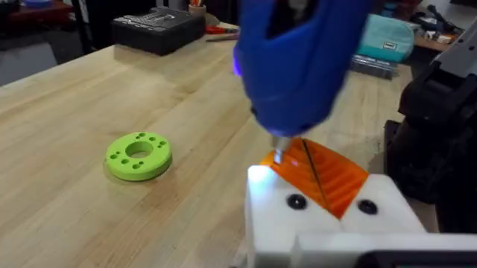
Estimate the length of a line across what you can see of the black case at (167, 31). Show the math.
True size ≈ 23.5 cm
Opposite edges: (113, 21), (198, 38)
Size in pixels = √((198 - 113)² + (38 - 21)²) = 87 px
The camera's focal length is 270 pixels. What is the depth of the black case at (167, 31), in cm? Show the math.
Distance from the camera = focal length · true size / size in pixels = 270 · 23.5 / 87 = 72.9 cm
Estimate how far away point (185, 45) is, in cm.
78.1
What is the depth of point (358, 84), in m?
0.69
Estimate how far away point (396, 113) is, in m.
0.59
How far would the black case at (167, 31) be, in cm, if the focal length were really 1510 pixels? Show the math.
Distance from the camera = focal length · true size / size in pixels = 1510 · 23.5 / 87 = 407.9 cm
